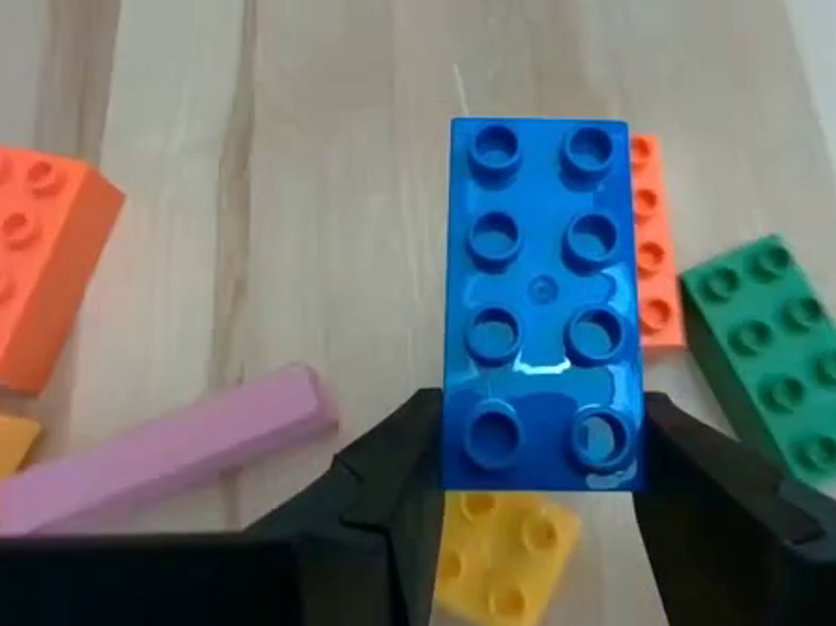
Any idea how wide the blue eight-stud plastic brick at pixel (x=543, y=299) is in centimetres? 3.1 centimeters
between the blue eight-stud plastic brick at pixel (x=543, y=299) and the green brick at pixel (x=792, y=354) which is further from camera the green brick
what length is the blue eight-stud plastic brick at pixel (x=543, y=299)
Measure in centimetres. 6.4 centimeters
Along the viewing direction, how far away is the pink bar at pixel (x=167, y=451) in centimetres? 14.2 centimeters
